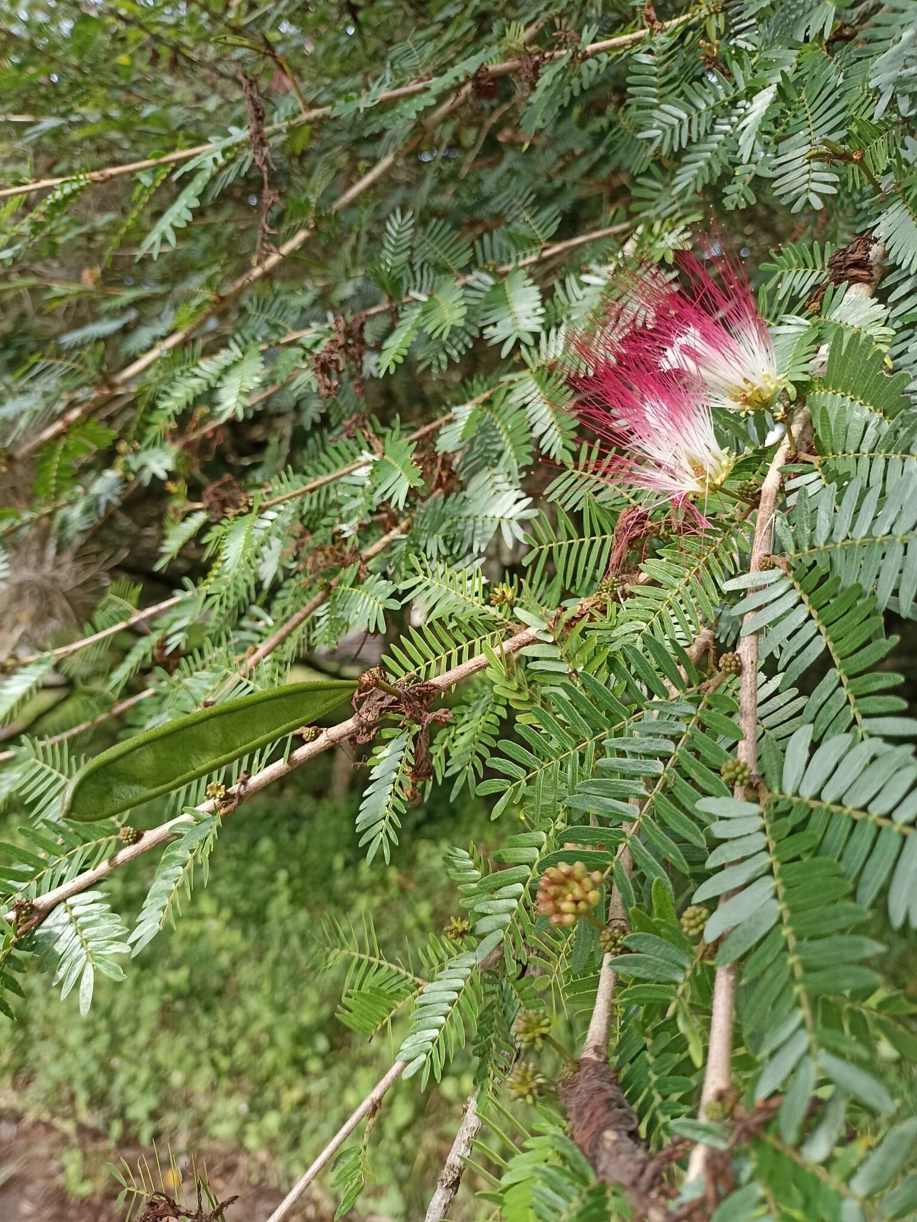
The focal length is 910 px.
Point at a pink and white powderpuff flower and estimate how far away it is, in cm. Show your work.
Pixel: (713, 334)
Endpoints: (676, 256), (763, 407)
Apparent span = √((763 - 676)² + (407 - 256)²) = 174 px
Real span ≈ 3.8 cm
Distance = focal length × real span / apparent span = 910 × 3.8 / 174 = 19.9 cm
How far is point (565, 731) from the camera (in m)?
0.158
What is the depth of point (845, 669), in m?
0.137
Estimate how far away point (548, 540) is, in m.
0.219
